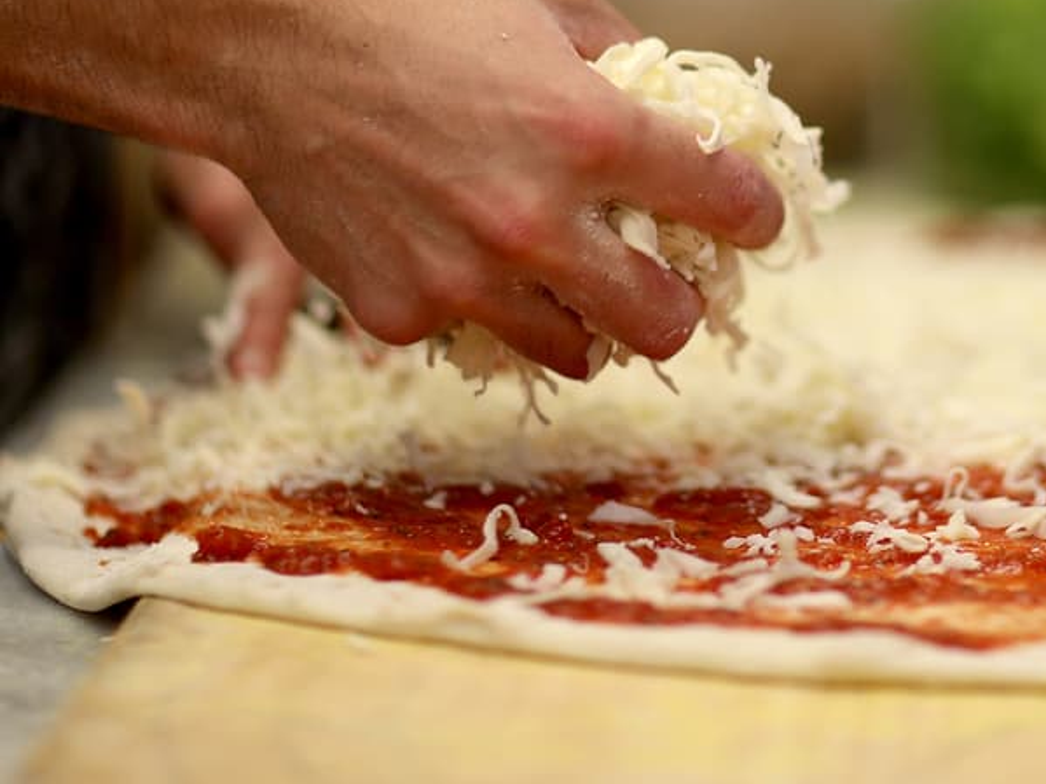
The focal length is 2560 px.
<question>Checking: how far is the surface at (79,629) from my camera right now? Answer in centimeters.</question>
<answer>70.7 cm.</answer>
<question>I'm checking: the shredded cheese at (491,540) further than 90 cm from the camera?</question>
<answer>No.</answer>
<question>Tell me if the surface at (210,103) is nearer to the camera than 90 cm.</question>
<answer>Yes.</answer>
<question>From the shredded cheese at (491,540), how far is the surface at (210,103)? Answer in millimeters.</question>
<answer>139 mm.</answer>
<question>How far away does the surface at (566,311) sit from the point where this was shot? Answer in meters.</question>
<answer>0.694 m.</answer>
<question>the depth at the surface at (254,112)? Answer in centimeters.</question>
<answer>67.6 cm.</answer>
